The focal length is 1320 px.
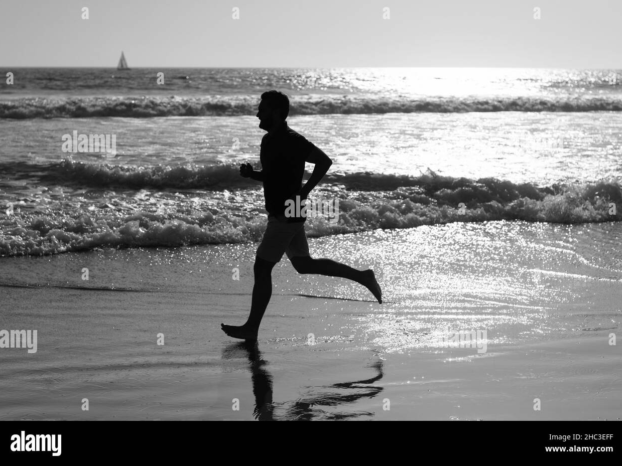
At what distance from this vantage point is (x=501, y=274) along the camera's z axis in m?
14.1

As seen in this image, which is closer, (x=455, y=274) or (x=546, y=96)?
(x=455, y=274)

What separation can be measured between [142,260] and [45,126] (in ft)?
79.5

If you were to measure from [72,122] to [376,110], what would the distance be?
59.4 ft

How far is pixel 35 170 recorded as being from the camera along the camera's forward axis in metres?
23.9

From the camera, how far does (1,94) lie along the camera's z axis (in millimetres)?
62040

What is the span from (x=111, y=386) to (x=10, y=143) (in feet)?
77.5

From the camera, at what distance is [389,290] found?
1297 cm

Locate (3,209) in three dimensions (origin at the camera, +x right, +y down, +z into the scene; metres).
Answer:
(-4.36, -0.33, 18.69)

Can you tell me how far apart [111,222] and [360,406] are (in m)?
10.3

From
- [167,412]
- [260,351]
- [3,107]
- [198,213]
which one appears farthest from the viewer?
[3,107]

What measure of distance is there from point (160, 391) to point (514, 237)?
35.2 ft

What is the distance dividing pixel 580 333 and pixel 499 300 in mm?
1955

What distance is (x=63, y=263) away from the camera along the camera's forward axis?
1496 cm

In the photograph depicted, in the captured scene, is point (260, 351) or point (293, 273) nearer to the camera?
point (260, 351)

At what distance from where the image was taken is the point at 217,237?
17329 mm

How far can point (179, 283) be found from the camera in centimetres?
1355

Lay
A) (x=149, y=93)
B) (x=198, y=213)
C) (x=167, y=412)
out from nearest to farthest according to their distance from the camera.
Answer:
(x=167, y=412) < (x=198, y=213) < (x=149, y=93)

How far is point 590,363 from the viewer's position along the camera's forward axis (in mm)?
8905

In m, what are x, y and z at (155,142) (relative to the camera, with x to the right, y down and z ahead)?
(-3.83, -2.24, 32.56)

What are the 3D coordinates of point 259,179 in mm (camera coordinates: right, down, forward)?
(-371, -385, 9547)

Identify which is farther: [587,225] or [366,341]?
[587,225]

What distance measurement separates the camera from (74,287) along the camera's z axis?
43.1 feet
